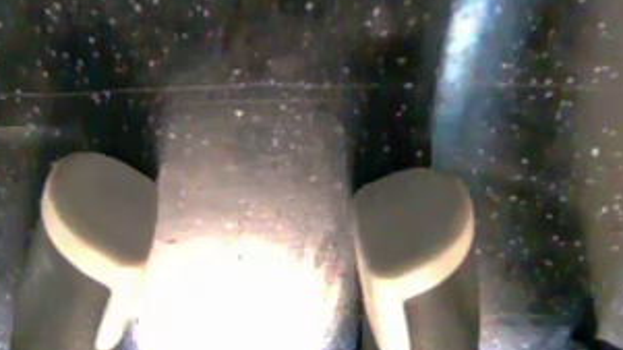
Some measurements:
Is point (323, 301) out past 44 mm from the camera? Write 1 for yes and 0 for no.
1

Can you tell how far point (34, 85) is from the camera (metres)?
0.068

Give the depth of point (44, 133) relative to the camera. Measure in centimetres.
7.1

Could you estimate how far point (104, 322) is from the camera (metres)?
0.073

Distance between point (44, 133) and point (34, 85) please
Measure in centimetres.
0.6

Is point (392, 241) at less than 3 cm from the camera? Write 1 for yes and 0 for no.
0

